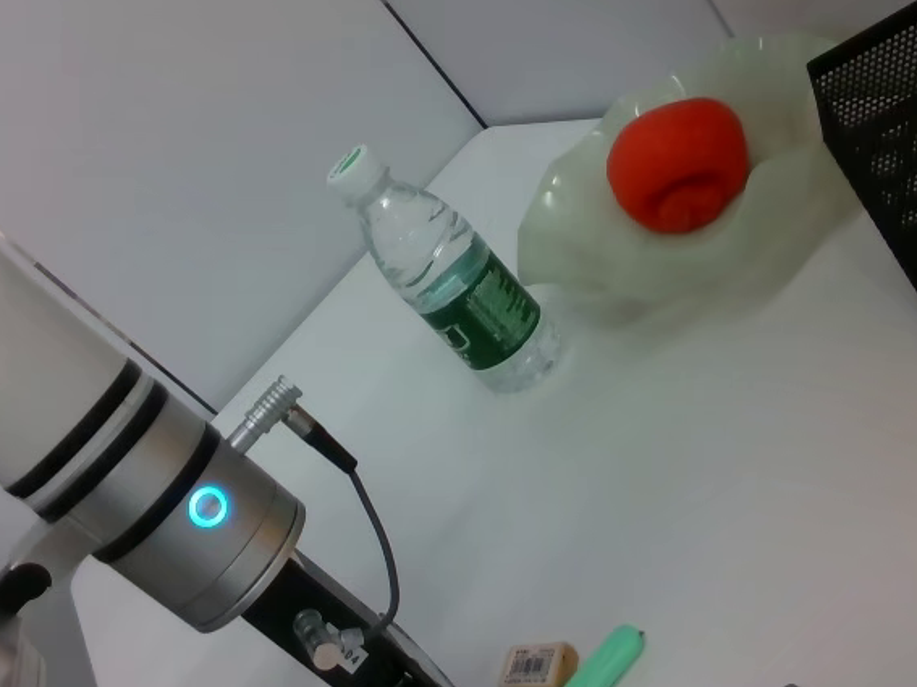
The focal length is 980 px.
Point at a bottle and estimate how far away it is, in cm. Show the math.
Pixel: (455, 273)
Opposite edges: (340, 161), (544, 374)
Span in pixels = √((544 - 340)² + (374 - 161)²) = 295 px
True span ≈ 18.2 cm
Distance from the camera = focal length × true span / span in pixels = 980 × 18.2 / 295 = 60.5 cm
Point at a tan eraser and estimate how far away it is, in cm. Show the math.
Pixel: (537, 668)
Opposite edges: (502, 673), (573, 673)
Span in pixels = 573 - 502 = 71 px
True span ≈ 3.3 cm
Distance from the camera = focal length × true span / span in pixels = 980 × 3.3 / 71 = 45.5 cm
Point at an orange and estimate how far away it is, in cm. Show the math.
Pixel: (676, 155)
Opposite edges: (612, 190), (745, 146)
Span in pixels = √((745 - 612)² + (190 - 146)²) = 140 px
True span ≈ 8.3 cm
Distance from the camera = focal length × true span / span in pixels = 980 × 8.3 / 140 = 58.1 cm
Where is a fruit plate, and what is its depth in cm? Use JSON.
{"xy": [704, 259], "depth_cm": 53.8}
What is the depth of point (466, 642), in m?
0.49
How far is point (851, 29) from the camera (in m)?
0.57
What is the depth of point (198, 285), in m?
0.94
